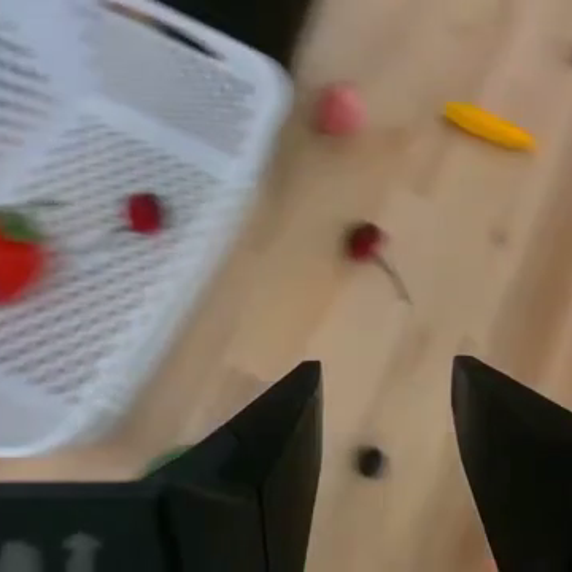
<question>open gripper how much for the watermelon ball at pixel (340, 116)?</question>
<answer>3.1 cm</answer>
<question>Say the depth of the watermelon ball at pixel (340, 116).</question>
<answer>31.9 cm</answer>
